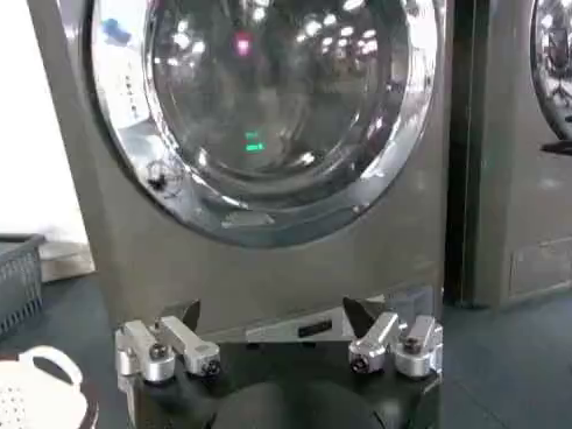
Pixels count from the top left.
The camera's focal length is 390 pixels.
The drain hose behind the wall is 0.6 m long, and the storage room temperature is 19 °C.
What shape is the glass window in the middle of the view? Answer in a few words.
Round, like a circle
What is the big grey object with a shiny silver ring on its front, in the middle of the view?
It is a front-loading laundry machine, such as a washer or dryer.
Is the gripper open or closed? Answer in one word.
Open
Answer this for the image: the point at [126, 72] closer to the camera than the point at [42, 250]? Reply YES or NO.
YES
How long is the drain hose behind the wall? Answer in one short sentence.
The drain hose is 0.6 m long.
